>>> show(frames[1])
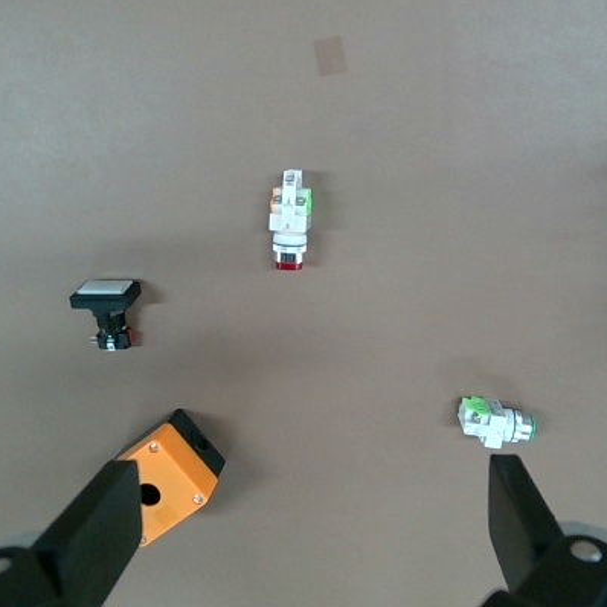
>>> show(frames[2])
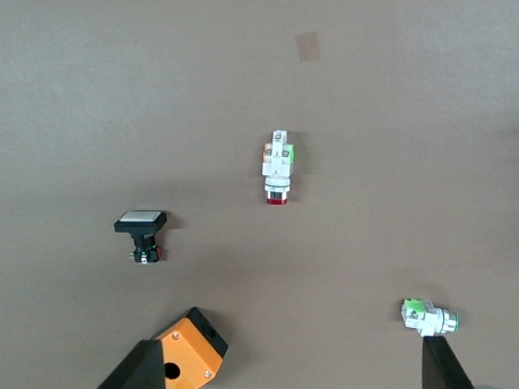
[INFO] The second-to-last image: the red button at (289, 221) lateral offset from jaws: 4.4 cm to the left.
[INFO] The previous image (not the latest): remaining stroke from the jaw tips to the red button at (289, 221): 32.0 cm.
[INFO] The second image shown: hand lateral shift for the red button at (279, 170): 3.8 cm to the left.
